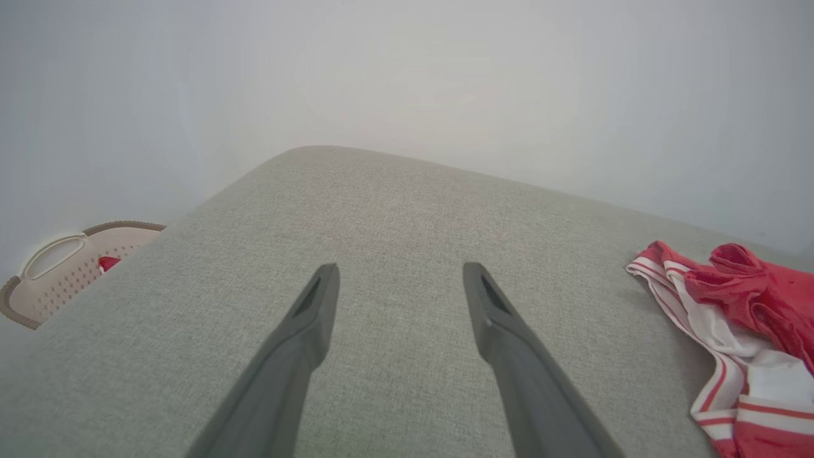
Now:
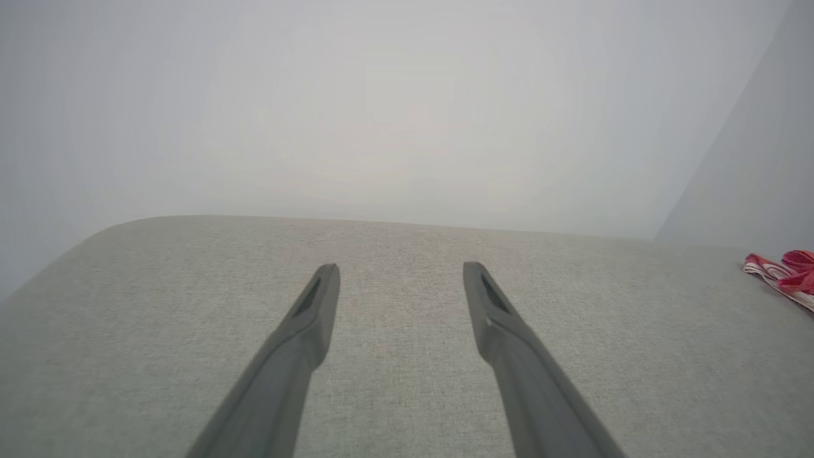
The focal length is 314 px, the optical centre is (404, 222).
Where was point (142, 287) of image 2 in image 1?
[341, 184]
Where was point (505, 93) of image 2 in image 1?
[655, 77]
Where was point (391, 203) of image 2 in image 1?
[512, 170]
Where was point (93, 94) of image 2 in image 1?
[295, 45]
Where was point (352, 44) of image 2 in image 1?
[513, 18]
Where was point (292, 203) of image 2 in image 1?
[425, 157]
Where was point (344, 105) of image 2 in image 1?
[492, 73]
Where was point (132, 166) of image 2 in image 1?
[310, 107]
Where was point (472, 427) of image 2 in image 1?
[594, 321]
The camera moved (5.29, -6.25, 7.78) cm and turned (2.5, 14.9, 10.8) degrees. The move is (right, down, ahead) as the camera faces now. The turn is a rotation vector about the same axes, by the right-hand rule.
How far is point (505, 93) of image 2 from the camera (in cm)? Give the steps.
Same point in image 1: (655, 77)
Lens distortion: too large to triangulate
Depth by eye ≈ 50.5 cm
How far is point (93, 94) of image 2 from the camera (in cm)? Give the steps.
Same point in image 1: (295, 45)
Lens distortion: too large to triangulate
Depth by eye ≈ 44.1 cm
